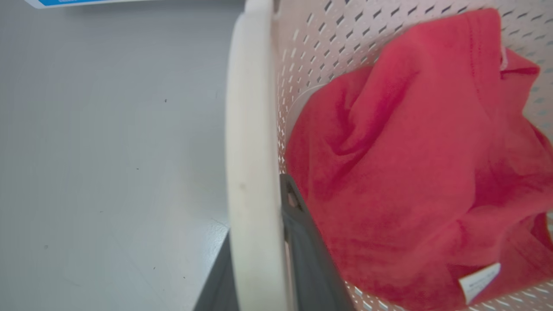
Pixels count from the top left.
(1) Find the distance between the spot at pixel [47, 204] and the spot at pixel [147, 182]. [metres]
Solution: The distance is about 0.101 m.
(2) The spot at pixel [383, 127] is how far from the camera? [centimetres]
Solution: Somewhere near 13.1 cm.
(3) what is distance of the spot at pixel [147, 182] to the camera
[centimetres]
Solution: Somewhere near 20.2 cm.
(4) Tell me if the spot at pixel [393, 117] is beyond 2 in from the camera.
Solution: yes
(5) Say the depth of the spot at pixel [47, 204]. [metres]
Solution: Roughly 0.195 m.
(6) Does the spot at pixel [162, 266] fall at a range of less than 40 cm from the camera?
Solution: yes
